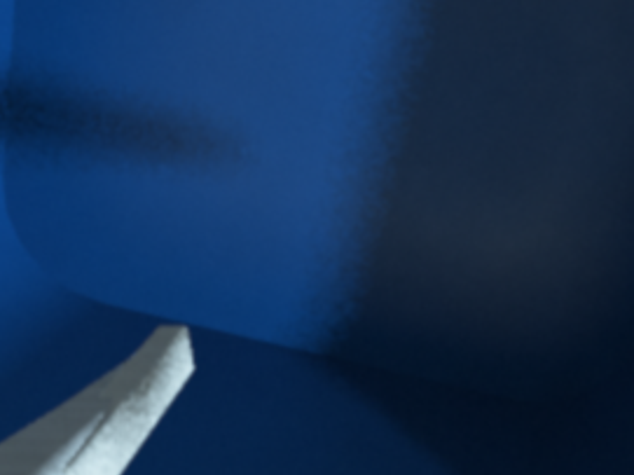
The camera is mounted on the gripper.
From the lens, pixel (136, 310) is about 22.9 centimetres away.
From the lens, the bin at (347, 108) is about 18.5 centimetres away.
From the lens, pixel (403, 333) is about 20.9 centimetres away.
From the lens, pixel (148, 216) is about 21.4 centimetres away.
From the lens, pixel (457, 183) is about 18.5 centimetres away.
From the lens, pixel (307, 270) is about 20.9 centimetres away.
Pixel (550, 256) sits 18.7 centimetres from the camera.
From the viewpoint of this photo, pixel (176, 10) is 18.7 centimetres away.
